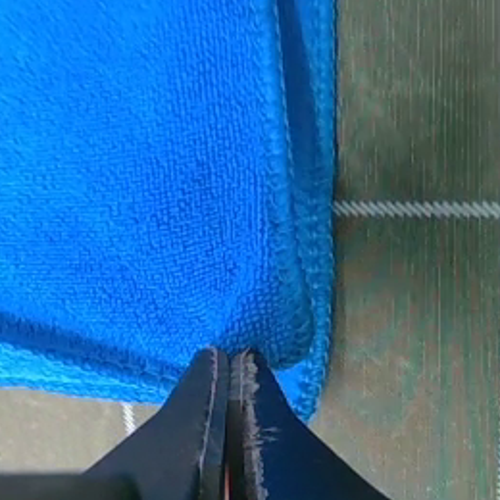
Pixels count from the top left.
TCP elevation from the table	0.04 m
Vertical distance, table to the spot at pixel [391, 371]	0.00 m
